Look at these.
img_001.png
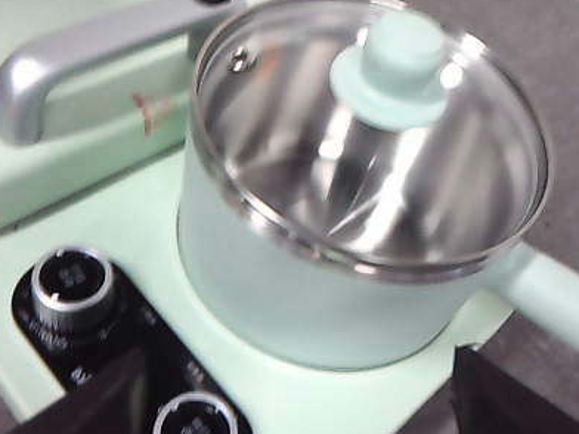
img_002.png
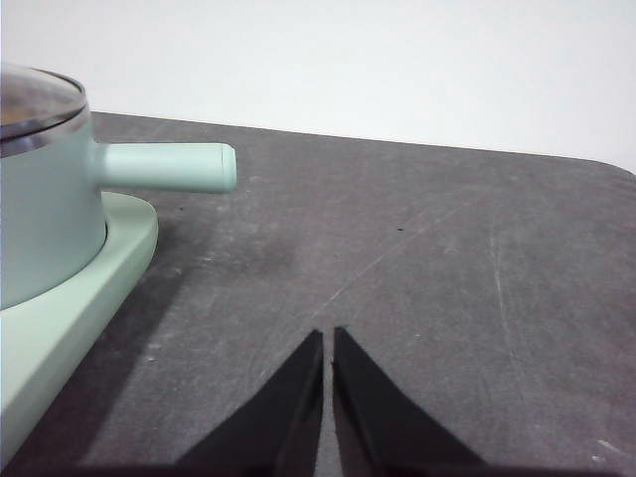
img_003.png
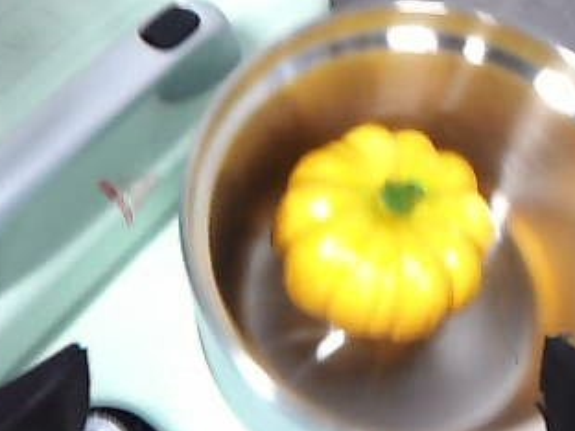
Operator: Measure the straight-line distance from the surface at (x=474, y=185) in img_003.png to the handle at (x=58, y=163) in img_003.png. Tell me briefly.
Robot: 148 mm or so.
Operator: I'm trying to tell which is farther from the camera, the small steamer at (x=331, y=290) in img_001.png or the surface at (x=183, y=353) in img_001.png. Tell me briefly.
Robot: The surface at (x=183, y=353) in img_001.png, I'd say.
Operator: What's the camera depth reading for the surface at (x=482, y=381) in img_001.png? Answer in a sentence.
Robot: It's about 105 mm away.
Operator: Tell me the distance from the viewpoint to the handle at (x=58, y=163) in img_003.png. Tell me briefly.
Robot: Roughly 277 mm.
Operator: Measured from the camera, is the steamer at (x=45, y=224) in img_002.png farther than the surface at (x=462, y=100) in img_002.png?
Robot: no
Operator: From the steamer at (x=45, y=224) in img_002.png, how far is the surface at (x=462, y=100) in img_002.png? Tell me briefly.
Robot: roughly 606 mm
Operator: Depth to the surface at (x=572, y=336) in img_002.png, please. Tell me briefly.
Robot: Roughly 346 mm.
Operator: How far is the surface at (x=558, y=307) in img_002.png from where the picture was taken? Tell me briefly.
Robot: Depth: 377 mm.
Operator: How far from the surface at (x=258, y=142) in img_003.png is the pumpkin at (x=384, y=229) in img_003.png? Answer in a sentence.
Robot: I'd say 54 mm.
